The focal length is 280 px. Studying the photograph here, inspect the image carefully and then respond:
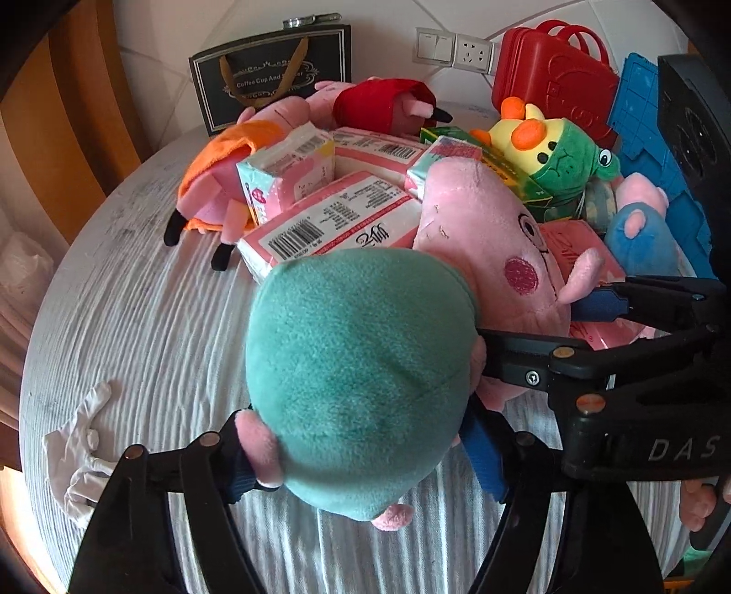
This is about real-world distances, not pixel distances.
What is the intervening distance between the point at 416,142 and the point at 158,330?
27.2 cm

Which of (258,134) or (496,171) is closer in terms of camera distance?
(258,134)

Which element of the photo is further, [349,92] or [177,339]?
[349,92]

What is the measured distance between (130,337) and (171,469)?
18.6 centimetres

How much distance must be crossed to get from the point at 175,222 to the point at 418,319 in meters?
0.201

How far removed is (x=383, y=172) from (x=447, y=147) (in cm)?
5.5

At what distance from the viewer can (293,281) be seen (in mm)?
71

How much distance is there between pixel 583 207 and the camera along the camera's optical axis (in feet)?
0.706

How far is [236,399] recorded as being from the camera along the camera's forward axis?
0.151 meters

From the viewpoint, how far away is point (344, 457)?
0.056 metres

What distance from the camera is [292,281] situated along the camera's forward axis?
0.233 ft

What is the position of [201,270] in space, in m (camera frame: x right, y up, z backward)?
(-0.136, 0.033, -0.207)

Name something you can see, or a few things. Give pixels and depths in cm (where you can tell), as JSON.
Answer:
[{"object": "pale tablecloth", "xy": [136, 320], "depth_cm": 18.1}, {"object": "red case", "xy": [553, 77]}]

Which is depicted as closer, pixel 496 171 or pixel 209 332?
pixel 209 332

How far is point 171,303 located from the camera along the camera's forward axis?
0.189 meters

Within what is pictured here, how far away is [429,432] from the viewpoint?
64 mm

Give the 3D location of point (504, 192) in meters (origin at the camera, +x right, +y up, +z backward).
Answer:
(0.064, 0.054, -0.109)

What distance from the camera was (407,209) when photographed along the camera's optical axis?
169mm
